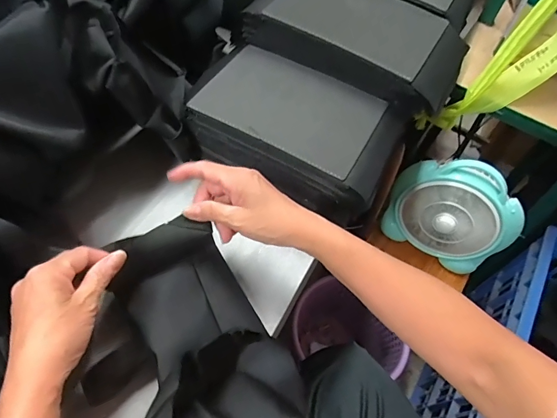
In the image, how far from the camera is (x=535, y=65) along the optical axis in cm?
64.1

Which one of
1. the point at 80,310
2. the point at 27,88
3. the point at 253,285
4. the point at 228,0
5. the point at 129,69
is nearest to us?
the point at 80,310

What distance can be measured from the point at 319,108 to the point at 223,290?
255 mm

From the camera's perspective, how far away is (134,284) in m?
0.417

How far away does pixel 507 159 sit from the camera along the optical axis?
1.487m

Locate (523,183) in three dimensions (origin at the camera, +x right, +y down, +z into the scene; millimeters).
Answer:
(819, -87, 1300)

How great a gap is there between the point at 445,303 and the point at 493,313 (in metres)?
0.632

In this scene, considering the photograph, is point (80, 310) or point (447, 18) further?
point (447, 18)

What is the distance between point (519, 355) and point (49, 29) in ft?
1.679

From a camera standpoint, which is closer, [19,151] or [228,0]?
[19,151]

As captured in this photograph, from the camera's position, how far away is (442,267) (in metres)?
0.837

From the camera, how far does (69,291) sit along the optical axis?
31.8cm

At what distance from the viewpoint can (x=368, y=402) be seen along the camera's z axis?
0.489 meters

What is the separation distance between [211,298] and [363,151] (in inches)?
9.91

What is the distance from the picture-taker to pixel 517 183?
1329 mm

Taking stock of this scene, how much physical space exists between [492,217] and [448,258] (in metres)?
0.131

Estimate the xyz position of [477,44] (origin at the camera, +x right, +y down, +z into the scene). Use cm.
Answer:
(39.7, -32.9, 77.2)

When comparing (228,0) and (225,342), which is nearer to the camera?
(225,342)

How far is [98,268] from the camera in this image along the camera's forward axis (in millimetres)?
348

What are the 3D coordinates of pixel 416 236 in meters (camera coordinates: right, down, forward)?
(0.306, 0.061, 0.855)

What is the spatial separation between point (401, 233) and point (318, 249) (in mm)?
517

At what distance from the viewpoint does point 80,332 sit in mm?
300

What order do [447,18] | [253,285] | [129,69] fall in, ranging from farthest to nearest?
[447,18]
[253,285]
[129,69]
